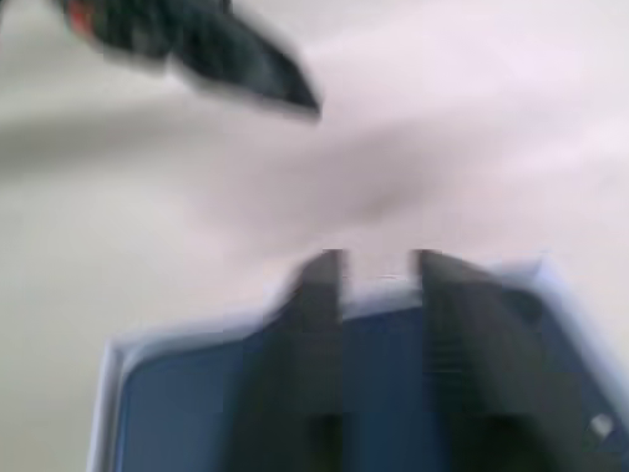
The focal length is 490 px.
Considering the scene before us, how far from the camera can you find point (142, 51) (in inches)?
8.02

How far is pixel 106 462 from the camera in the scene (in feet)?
0.56

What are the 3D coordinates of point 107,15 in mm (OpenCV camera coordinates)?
(-82, -88, 197)

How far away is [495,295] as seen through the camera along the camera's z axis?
75mm

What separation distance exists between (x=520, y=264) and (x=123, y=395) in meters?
0.17

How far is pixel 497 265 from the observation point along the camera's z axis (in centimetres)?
22.1

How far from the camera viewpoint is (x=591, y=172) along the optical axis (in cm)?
26.4

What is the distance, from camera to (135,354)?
0.671 feet

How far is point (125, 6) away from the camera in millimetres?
193

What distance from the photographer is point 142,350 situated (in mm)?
205

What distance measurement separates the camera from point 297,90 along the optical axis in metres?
0.19

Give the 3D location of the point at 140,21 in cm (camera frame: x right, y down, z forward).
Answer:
(-6.9, -8.5, 19.5)

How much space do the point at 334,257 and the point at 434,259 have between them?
2.2cm

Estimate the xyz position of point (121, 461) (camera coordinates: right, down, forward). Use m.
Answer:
(-0.065, 0.076, 0.168)
